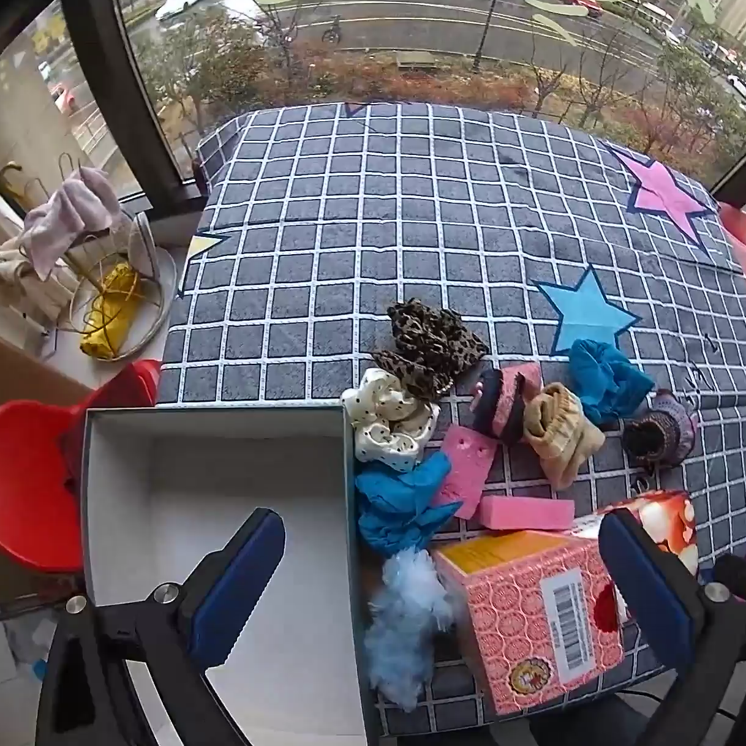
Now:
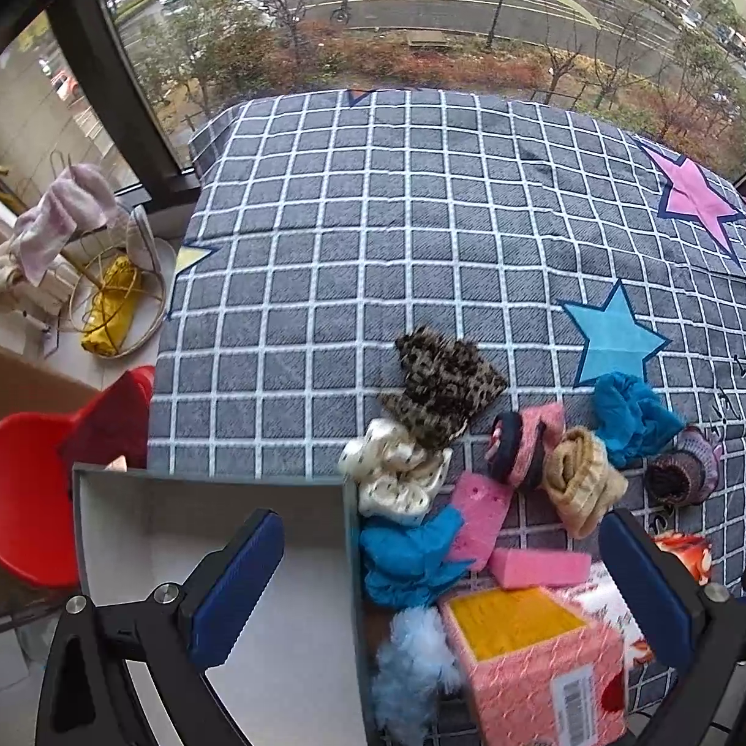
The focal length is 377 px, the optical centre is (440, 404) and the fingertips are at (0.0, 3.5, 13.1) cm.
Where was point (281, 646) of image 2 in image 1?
[280, 612]
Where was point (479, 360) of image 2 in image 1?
[463, 328]
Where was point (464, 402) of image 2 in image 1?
[450, 362]
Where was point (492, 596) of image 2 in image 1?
[480, 540]
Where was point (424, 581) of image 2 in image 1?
[414, 520]
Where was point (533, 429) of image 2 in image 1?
[512, 381]
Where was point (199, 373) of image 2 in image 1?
[209, 343]
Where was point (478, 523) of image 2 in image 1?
[465, 472]
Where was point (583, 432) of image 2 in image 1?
[559, 387]
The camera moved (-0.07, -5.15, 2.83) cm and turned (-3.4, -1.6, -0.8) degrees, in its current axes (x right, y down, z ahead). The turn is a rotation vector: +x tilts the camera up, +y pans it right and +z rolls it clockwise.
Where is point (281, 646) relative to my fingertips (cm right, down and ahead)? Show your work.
Match in image 1: (280, 612)
Lens distortion: too large to triangulate
Depth ≈ 24.1 cm
Right of the camera ≈ -13.0 cm
Down from the camera ≈ 19.7 cm
Offset = (right, down, depth) - fingertips = (-13.0, 19.7, 24.1) - (0.0, 3.5, 13.1) = (-13.0, 16.2, 11.0) cm
Would the fingertips close on that exact spot? no
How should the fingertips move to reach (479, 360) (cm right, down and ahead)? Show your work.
Match in image 1: (463, 328)
Lens distortion: small
With the camera's turn undone = (463, 328) rotated by (3.4, 1.6, 0.8) degrees = (475, 305)
Shift in y = 305 - 360 = -55 px
Pixels from centre = 305 - 404 = -99 px
Depth = (focal length * move down - pixels from centre * move ahead) / shift = (377 * (-5.15) - (-99) * 2.83) / (-55) = (-1941.55 - (-280.17)) / (-55) = -1661.38 / (-55) = 30.2 cm
Right of the camera = (x - centre x) * depth / focal length = (479 - 440) * 30.2 / 377 = 3.1 cm
Down from the camera = (y - centre y) * depth / focal length = (360 - 404) * 30.2 / 377 = -3.5 cm
Offset = (right, down, depth) - fingertips = (3.1, -3.5, 30.2) - (0.0, 3.5, 13.1) = (3.1, -7.0, 17.1) cm
Would the fingertips close on that exact spot? no
